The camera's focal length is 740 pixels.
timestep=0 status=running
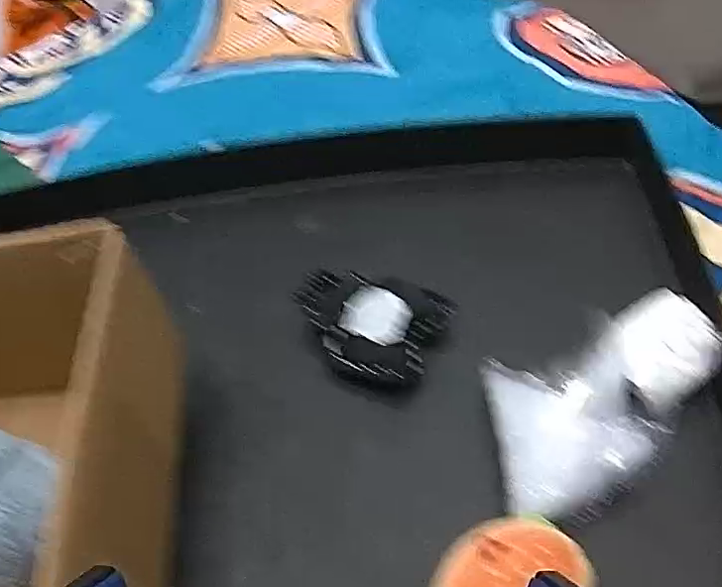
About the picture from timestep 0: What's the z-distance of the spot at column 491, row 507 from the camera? 27.7 centimetres
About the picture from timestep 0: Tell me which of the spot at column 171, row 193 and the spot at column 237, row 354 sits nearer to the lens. The spot at column 237, row 354
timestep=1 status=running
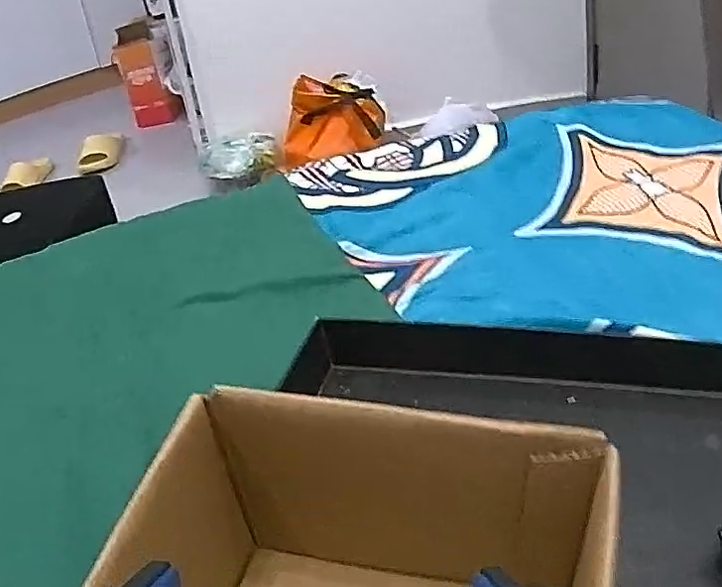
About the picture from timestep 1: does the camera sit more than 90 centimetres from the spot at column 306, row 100 Yes
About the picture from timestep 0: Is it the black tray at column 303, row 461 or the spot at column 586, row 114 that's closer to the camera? The black tray at column 303, row 461
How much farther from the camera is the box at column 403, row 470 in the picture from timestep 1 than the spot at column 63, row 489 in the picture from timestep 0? 6.7 centimetres
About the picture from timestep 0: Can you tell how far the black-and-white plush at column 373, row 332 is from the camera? 31.7 centimetres
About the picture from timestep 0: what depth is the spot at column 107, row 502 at 21.1 centimetres
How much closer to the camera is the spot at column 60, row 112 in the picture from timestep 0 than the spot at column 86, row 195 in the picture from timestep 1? 70.5 centimetres
